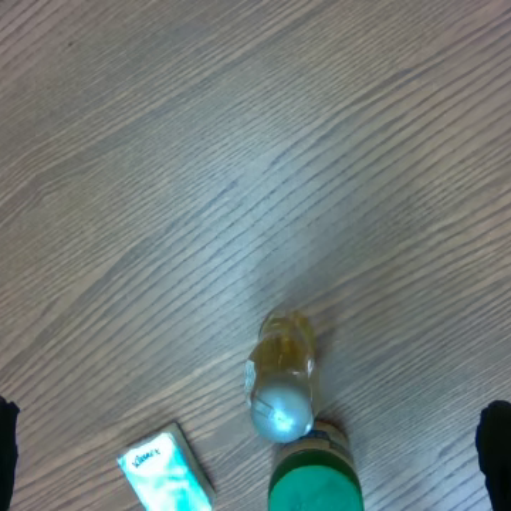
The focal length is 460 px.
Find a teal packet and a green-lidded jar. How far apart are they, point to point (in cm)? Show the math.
Teal packet: pixel (159, 466), depth ≈ 37.7 cm
Green-lidded jar: pixel (314, 484), depth ≈ 30.8 cm
Gap in the image plane ≈ 12.0 cm
Depth gap = 37.7 - 30.8 = 6.9 cm
Distance = sqrt(gap in the image plane^2 + depth gap^2) = sqrt(12.0^2 + 6.9^2) = 13.8 cm
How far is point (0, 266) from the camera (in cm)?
41.1
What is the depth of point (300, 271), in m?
0.39
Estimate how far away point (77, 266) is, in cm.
40.6
